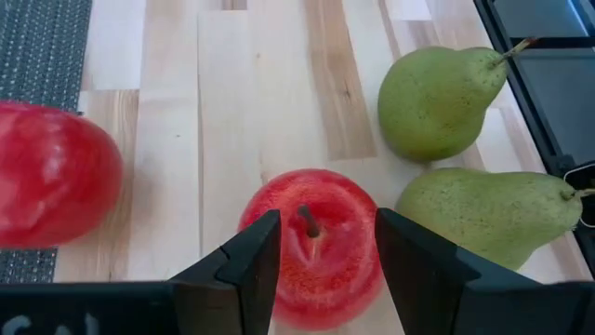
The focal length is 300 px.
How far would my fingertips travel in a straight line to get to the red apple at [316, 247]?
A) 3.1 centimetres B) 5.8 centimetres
A) 3.1 centimetres
